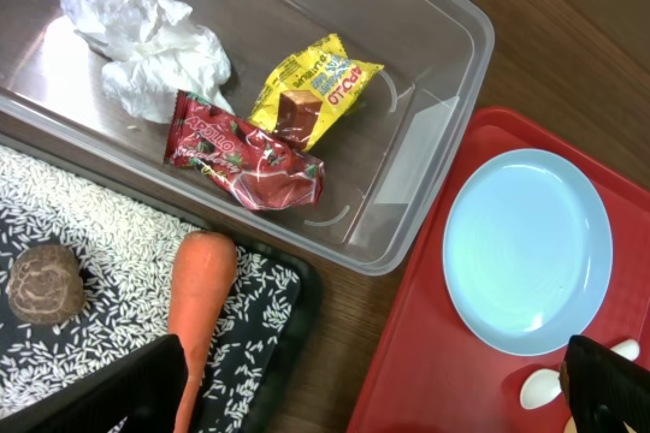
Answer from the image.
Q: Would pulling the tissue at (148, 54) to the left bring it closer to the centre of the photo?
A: no
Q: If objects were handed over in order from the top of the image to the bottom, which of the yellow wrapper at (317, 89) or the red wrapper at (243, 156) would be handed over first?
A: the yellow wrapper
